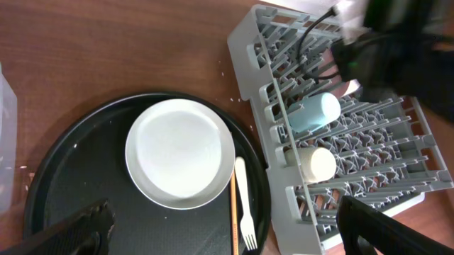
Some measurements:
1. If the gripper moves 260 millimeters in the direction it points, is it still short of the light blue cup seen at 314,112, or not?
Yes
2. How far do I shift left or right to line up with the light blue cup seen at 314,112 (mm)? Use signs: + is right.
169
